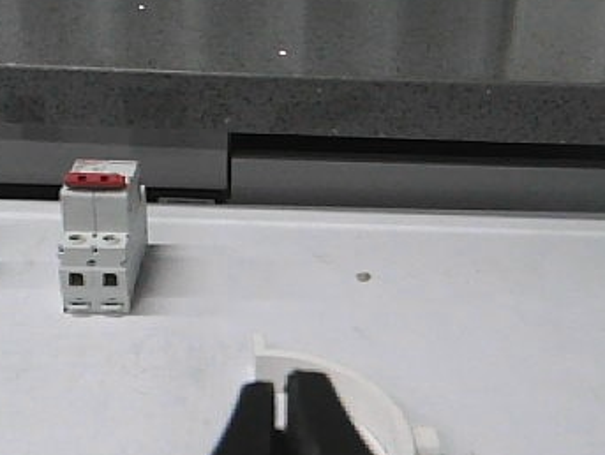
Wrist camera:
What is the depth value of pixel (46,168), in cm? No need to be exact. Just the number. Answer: 57
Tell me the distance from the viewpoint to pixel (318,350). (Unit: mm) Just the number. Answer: 446
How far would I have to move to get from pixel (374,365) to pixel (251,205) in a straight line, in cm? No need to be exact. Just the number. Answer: 19
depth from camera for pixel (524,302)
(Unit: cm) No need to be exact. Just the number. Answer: 50
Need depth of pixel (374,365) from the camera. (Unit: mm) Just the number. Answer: 438
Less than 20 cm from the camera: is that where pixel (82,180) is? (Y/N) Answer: N
